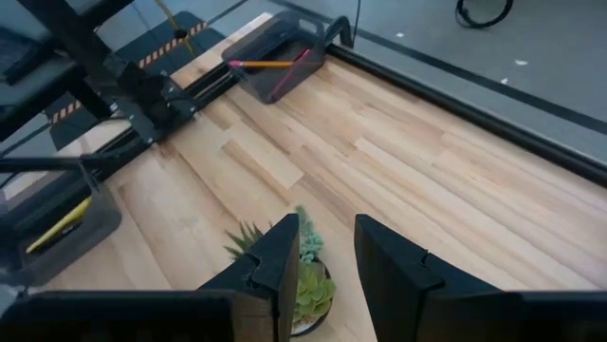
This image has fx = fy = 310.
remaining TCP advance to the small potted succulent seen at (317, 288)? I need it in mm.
About 179 mm.
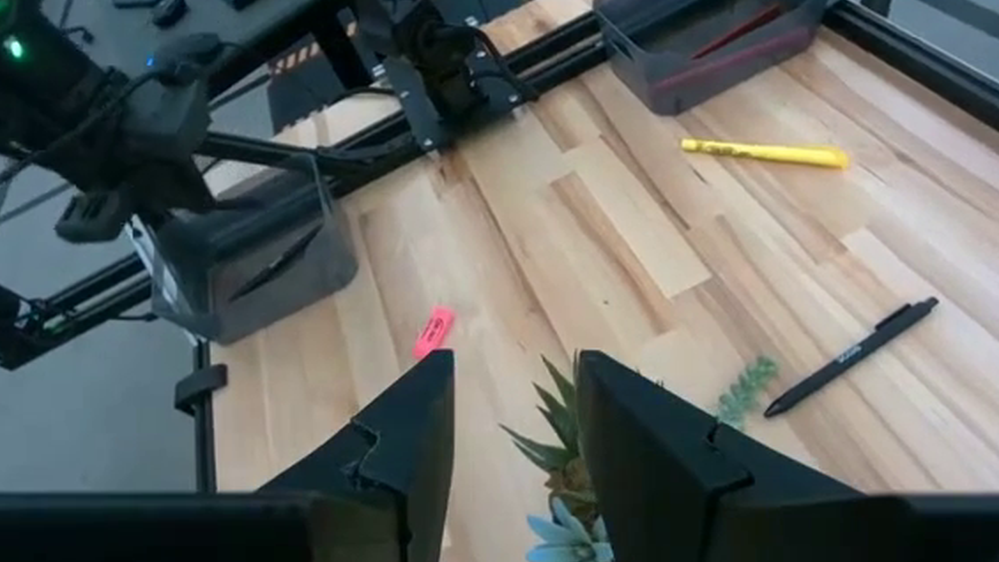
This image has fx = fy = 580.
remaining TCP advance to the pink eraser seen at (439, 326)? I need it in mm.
About 382 mm.
